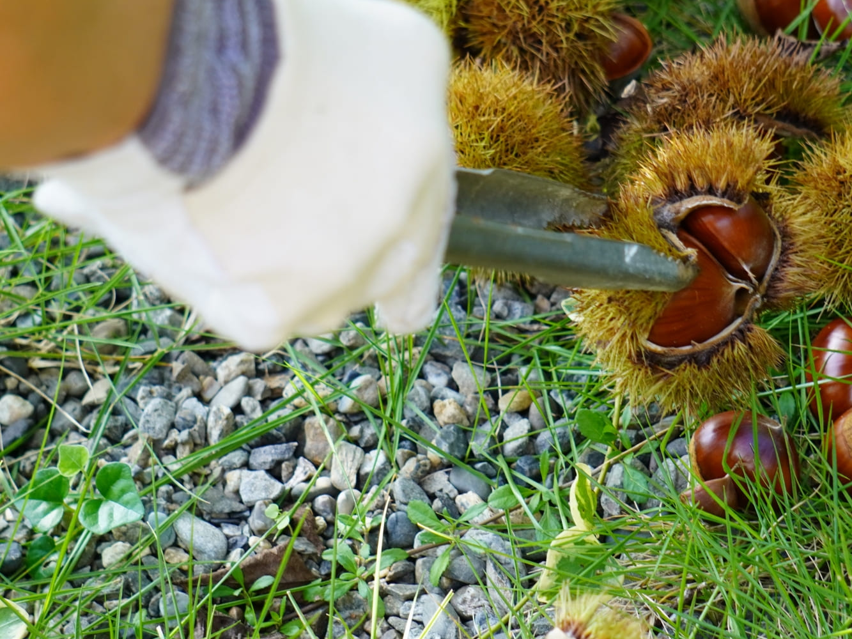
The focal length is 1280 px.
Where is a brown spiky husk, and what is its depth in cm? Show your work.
Position in the image: (638, 311)
Edges: (660, 404), (702, 130)
Apparent span = sqrt((702 - 660)^2 + (404 - 130)^2) = 277 px
Real span: about 8.2 cm
Depth = focal length * real span / apparent span = 1280 * 8.2 / 277 = 37.9 cm
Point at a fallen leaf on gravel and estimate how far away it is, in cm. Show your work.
Position in the image: (273, 563)
Edges: (194, 582), (322, 545)
Apparent span = sqrt((322 - 194)^2 + (582 - 545)^2) = 133 px
Real span: about 4.1 cm
Depth = focal length * real span / apparent span = 1280 * 4.1 / 133 = 39.5 cm
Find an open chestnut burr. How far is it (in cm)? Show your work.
Position in the image: (728, 257)
Edges: (666, 406), (737, 124)
Apparent span = sqrt((737 - 666)^2 + (406 - 124)^2) = 291 px
Real span: about 8.6 cm
Depth = focal length * real span / apparent span = 1280 * 8.6 / 291 = 37.8 cm
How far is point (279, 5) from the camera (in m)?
0.24
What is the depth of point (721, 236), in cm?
37.1
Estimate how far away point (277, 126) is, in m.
0.23
